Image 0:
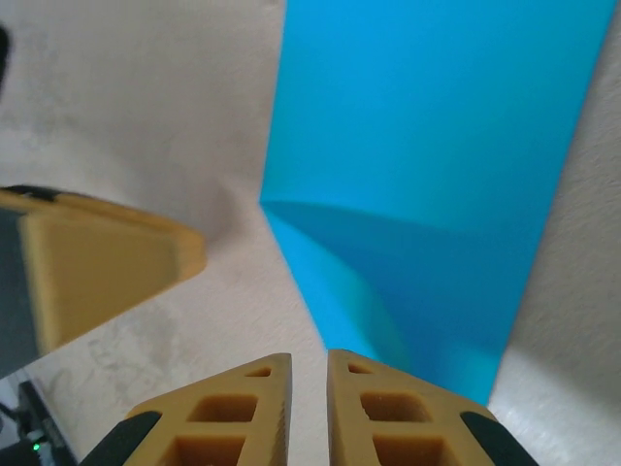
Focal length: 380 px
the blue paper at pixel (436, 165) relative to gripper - right 1.4 inches, up 1.6 inches, forward 1.5 inches
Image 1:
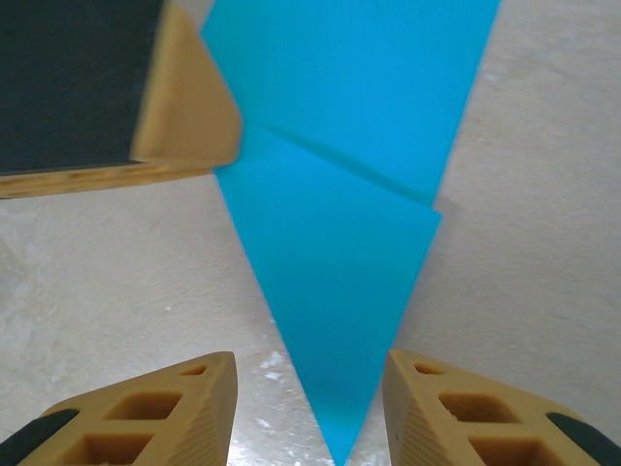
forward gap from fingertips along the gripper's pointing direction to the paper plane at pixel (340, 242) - 2.3 inches
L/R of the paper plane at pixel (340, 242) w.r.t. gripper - right
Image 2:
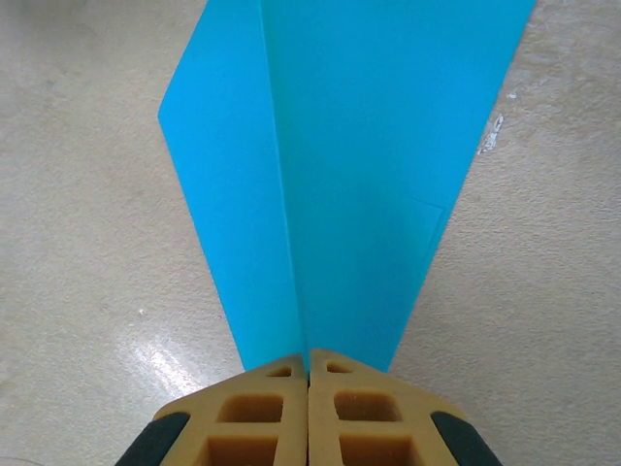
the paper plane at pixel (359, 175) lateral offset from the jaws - right 0.5 inches
